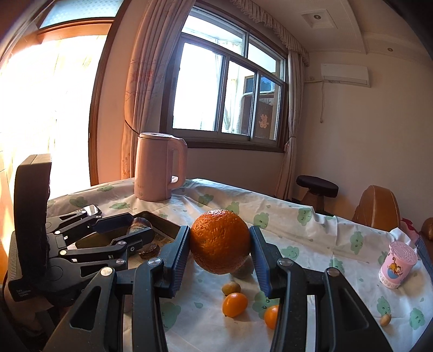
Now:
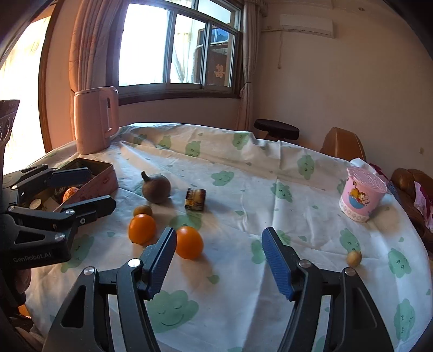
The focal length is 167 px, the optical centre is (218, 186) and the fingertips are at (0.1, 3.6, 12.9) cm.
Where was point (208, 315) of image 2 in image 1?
out of view
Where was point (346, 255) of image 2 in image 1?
[380, 318]
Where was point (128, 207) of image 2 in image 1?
[211, 279]
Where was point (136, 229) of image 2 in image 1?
[230, 305]
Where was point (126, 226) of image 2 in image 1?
[216, 300]
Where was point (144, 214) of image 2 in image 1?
[238, 293]
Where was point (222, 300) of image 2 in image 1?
out of view
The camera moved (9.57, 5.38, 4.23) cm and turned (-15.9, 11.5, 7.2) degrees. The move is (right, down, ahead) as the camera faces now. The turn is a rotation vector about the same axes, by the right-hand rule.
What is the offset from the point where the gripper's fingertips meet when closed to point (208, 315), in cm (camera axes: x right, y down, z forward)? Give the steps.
Same point in image 1: out of view, so can't triangulate
Depth ≈ 12.3 cm
Right of the camera ≈ -0.9 cm
Down from the camera ≈ 12.3 cm
From the fingertips = (right, down, depth) − fingertips = (-0.9, 12.3, 12.3) − (0.1, 3.6, 12.9) = (-1.0, 8.7, -0.6) cm
Would closing now pinch that exact spot? no
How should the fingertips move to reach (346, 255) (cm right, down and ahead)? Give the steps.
Same point in image 1: (380, 318)
Lens distortion: too large to triangulate
Depth ≈ 17.9 cm
Right of the camera ≈ 19.4 cm
Down from the camera ≈ 10.5 cm
From the fingertips = (right, down, depth) − fingertips = (19.4, 10.5, 17.9) − (0.1, 3.6, 12.9) = (19.3, 6.9, 5.0) cm
Would closing now pinch that exact spot? no
